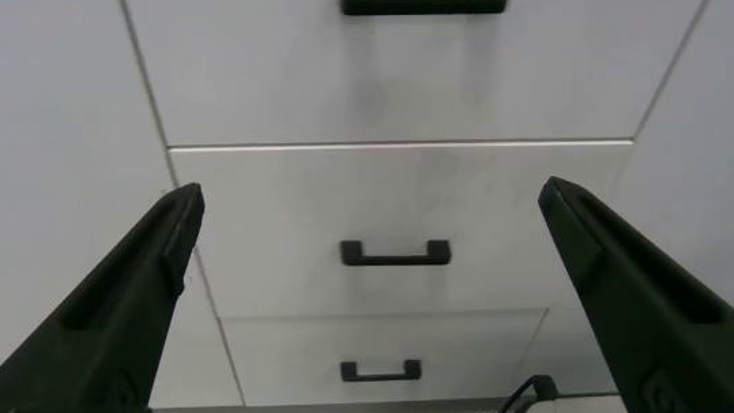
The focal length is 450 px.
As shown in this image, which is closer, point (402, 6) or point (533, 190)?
point (402, 6)

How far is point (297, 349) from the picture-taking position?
0.514 m

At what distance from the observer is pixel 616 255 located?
96mm

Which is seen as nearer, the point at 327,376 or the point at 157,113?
the point at 157,113

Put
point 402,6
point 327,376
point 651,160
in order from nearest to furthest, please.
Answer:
point 402,6
point 651,160
point 327,376

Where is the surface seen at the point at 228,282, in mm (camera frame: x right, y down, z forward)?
(-140, 77, 432)

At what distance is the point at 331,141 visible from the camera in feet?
1.109

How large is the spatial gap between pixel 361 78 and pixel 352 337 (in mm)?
309

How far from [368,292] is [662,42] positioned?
315 millimetres

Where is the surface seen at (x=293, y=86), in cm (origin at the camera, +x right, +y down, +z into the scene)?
(-5.2, -8.3, 30.8)

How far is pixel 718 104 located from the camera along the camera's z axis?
0.340 metres

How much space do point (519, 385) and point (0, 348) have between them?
0.646 m

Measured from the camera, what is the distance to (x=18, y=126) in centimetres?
30.8

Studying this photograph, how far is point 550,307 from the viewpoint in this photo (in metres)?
0.482

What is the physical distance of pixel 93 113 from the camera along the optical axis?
0.308 m

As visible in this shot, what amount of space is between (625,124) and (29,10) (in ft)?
1.349

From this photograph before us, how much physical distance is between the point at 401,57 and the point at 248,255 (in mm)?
225

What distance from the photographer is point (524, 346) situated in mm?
537

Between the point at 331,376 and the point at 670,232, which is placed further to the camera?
the point at 331,376

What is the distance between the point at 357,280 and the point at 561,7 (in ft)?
0.931

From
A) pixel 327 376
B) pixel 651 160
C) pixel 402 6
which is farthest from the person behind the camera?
pixel 327 376

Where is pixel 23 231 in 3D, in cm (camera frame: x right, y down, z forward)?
(-30.4, 2.1, 37.0)

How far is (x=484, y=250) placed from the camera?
16.61 inches
